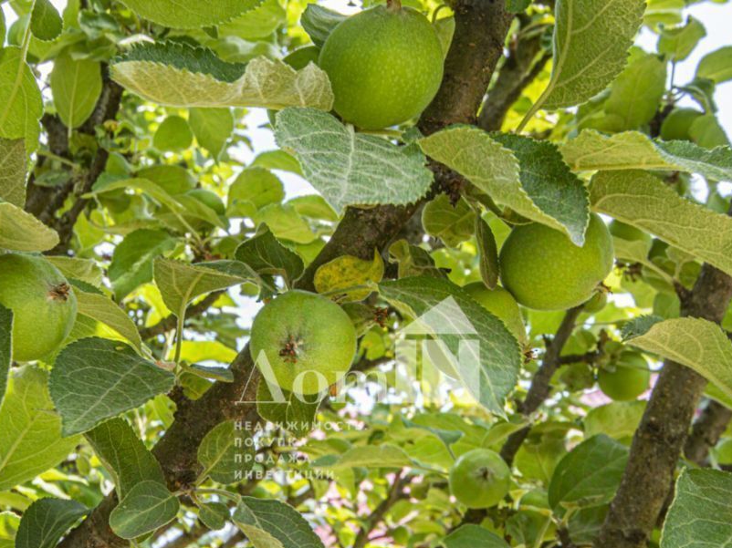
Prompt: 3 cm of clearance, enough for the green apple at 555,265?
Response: no

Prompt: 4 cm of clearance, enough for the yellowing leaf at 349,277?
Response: yes

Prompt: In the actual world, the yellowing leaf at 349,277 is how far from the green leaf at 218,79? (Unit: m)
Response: Roughly 0.103 m.

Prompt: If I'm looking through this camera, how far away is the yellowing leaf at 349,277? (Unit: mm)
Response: The camera is 444 mm from the yellowing leaf at 349,277.

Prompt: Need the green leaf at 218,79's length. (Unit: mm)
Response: Roughly 74 mm.

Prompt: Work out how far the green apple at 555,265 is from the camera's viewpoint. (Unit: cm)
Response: Approximately 43.1 cm.

